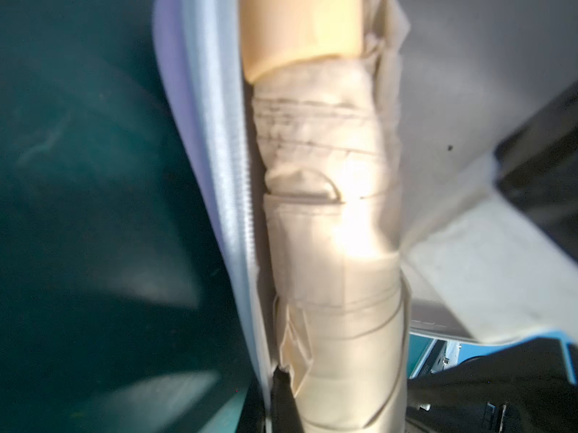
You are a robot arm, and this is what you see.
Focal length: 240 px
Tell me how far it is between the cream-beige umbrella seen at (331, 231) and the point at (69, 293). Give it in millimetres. 62 millimetres
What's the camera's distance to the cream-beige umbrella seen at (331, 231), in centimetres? 6.1 centimetres
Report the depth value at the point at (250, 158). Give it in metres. 0.062 metres
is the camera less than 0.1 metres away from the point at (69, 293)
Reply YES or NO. YES
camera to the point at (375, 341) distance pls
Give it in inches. 3.0 inches
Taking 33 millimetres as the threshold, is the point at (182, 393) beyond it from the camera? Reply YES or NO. YES
